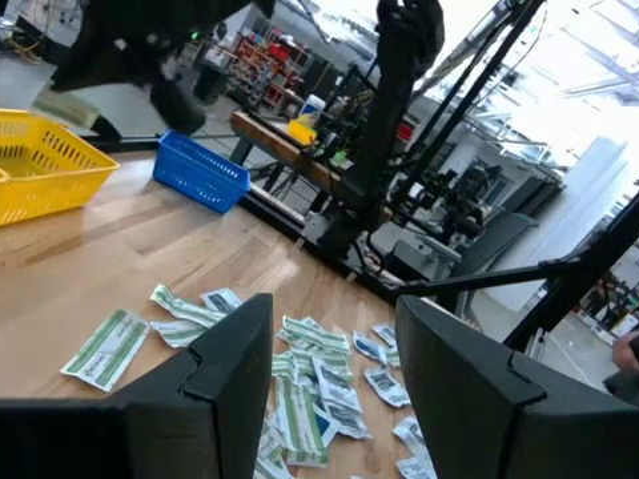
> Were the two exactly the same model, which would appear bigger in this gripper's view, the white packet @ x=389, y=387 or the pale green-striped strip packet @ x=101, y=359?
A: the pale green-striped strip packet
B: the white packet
A
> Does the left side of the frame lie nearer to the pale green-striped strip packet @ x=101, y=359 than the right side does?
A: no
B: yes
B
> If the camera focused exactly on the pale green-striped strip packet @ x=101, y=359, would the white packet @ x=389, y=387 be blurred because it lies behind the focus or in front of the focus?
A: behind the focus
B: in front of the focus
A
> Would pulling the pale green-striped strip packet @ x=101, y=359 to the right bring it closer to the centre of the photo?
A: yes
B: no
A
